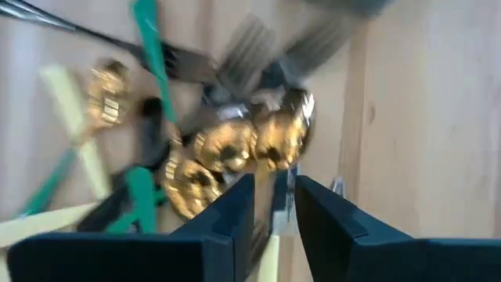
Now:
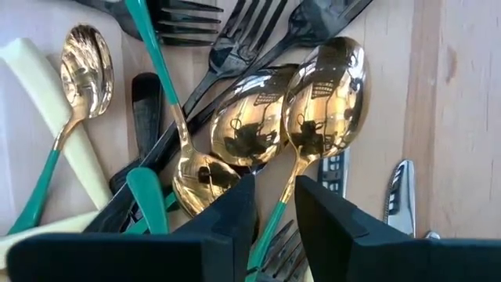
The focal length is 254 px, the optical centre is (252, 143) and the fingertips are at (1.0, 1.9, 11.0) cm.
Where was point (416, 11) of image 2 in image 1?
[348, 75]
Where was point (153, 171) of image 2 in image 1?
[149, 171]
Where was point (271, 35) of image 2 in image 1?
[249, 80]
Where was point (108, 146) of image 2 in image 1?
[116, 150]
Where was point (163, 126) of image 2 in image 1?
[162, 138]
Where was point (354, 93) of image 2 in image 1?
[305, 127]
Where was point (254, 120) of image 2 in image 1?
[231, 138]
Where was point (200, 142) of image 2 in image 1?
[188, 152]
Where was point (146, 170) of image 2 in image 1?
[144, 170]
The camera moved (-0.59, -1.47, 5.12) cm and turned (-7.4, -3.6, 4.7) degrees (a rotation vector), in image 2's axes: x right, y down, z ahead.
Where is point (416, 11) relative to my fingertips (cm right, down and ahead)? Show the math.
Same point in image 1: (348, 75)
Lens distortion: small
Without the rotation = (348, 75) rotated by (7.4, 3.6, -4.7) degrees = (364, 27)
Parallax in x = 364 - 416 = -52 px
Pixels from centre = 364 - 252 = 112 px
Depth = (focal length · move right - pixels from centre · move ahead) / parallax = (254 · (-0.59) - 112 · 5.12) / (-52) = (-149.86 - 573.44) / (-52) = -723.3 / (-52) = 13.9 cm
Right of the camera = (x - centre x) · depth / focal length = (416 - 252) · 13.9 / 254 = 9.0 cm
Down from the camera = (y - centre y) · depth / focal length = (11 - 143) · 13.9 / 254 = -7.2 cm
From the fingertips = (right, down, depth) - fingertips = (9.0, -7.2, 13.9) - (1.0, 1.9, 11.0) = (8.0, -9.1, 2.9) cm
Would the fingertips close on that exact spot? no
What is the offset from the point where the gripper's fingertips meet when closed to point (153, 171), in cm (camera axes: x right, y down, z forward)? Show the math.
Same point in image 1: (149, 171)
Lens distortion: small
Without the rotation = (149, 171) rotated by (7.4, 3.6, -4.7) degrees = (169, 145)
Parallax in y = 145 - 171 = -26 px
Pixels from centre = 145 - 143 = 2 px
Depth = (focal length · move down - pixels from centre · move ahead) / parallax = (254 · (-1.47) - 2 · 5.12) / (-26) = (-373.38 - 10.24) / (-26) = -383.62 / (-26) = 14.8 cm
Right of the camera = (x - centre x) · depth / focal length = (153 - 252) · 14.8 / 254 = -5.8 cm
Down from the camera = (y - centre y) · depth / focal length = (171 - 143) · 14.8 / 254 = 1.6 cm
From the fingertips = (right, down, depth) - fingertips = (-5.8, 1.6, 14.8) - (1.0, 1.9, 11.0) = (-6.8, -0.3, 3.8) cm
Would the fingertips close on that exact spot? no
